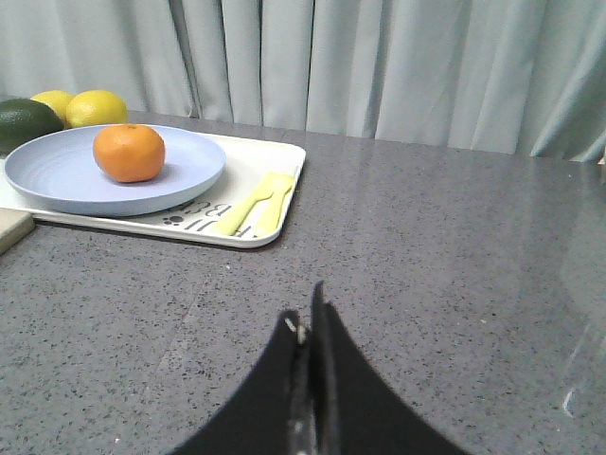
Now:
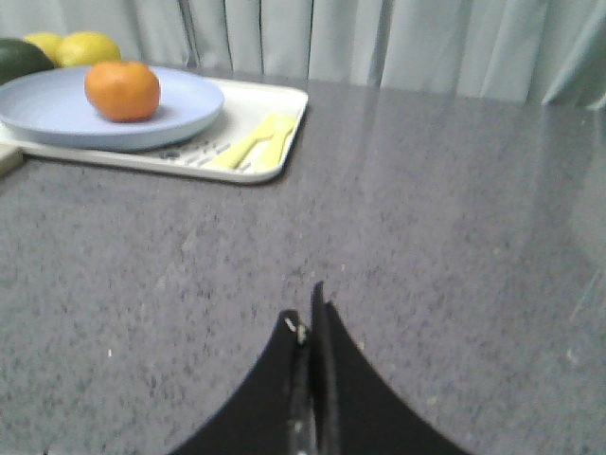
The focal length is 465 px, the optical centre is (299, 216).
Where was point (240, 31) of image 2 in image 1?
[240, 85]
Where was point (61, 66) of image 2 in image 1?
[70, 126]
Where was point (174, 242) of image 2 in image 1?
[177, 315]
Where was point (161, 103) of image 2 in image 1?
[165, 163]
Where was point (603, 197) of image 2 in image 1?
[588, 259]
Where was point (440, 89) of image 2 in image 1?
[432, 142]
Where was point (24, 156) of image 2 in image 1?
[34, 222]
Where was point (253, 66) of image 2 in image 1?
[253, 119]
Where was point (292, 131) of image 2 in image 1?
[290, 190]
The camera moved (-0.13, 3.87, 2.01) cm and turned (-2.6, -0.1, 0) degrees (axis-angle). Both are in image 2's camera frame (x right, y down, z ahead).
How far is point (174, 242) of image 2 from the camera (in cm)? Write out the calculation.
Same point in image 1: (177, 315)
Lens distortion: small
With the camera's turn undone = (177, 315) rotated by (2.6, 0.1, 0) degrees = (179, 293)
Shift in y = 293 - 242 = 51 px
Pixels from centre = 293 - 216 = 77 px
Depth = (focal length * move down - pixels from centre * move ahead) / shift = (465 * 3.87 - 77 * 2.01) / 51 = (1799.55 - 154.77) / 51 = 1644.78 / 51 = 32.3 cm
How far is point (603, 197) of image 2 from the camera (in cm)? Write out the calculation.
Same point in image 1: (588, 259)
Lens distortion: small
With the camera's turn undone = (588, 259) rotated by (2.6, 0.1, 0) degrees = (588, 238)
Shift in y = 238 - 197 = 41 px
Pixels from centre = 238 - 216 = 22 px
Depth = (focal length * move down - pixels from centre * move ahead) / shift = (465 * 3.87 - 22 * 2.01) / 41 = (1799.55 - 44.22) / 41 = 1755.33 / 41 = 42.8 cm
